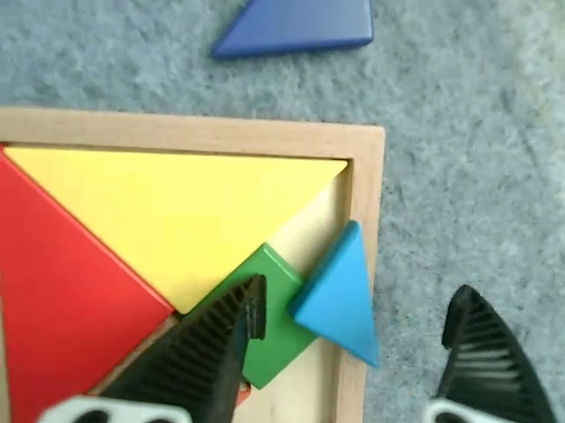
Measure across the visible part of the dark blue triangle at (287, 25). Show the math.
Actual size ≈ 4.3 cm
Edges: (224, 31), (372, 18)
Apparent size = √((372 − 224)² + (31 − 18)²) = 149 px
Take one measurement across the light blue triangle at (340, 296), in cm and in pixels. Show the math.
Actual size ≈ 2.5 cm
Edges: (290, 302), (370, 293)
Apparent size = √((370 − 290)² + (302 − 293)²) = 81 px
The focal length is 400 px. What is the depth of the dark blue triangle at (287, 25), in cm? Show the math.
Distance = focal length × actual size / apparent size = 400 × 4.3 / 149 = 11.5 cm
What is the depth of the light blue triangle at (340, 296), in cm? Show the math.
Distance = focal length × actual size / apparent size = 400 × 2.5 / 81 = 12.3 cm
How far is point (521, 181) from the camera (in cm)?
14.0
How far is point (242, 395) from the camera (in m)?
0.13
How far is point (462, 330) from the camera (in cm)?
9.7
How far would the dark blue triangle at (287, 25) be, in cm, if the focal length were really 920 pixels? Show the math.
Distance = focal length × actual size / apparent size = 920 × 4.3 / 149 = 26.6 cm
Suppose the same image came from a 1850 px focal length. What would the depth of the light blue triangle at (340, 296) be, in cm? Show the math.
Distance = focal length × actual size / apparent size = 1850 × 2.5 / 81 = 57.1 cm
